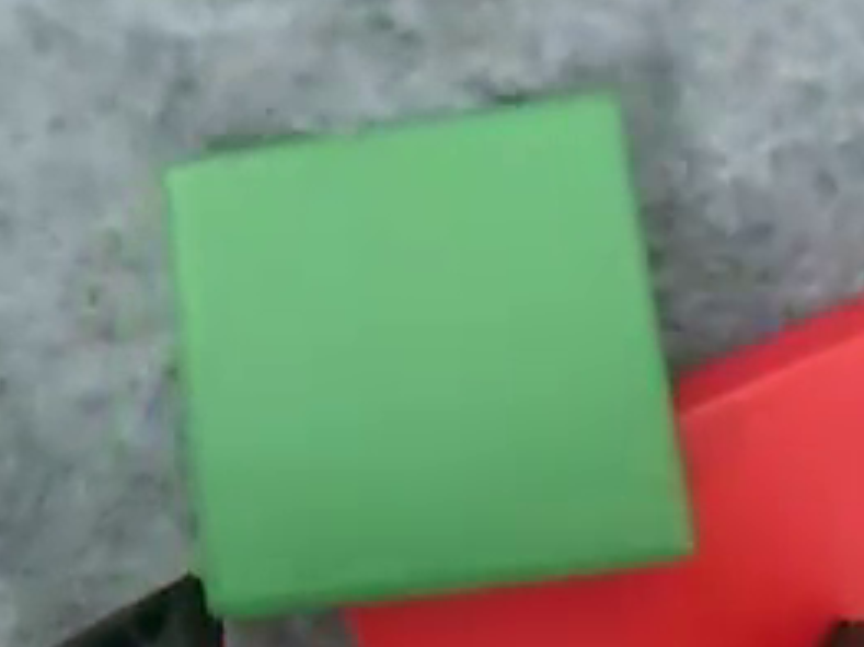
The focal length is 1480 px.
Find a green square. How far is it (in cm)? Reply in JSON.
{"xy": [425, 382], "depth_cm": 10.8}
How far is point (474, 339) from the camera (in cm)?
10.7
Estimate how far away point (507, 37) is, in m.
0.11
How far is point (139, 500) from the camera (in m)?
0.12
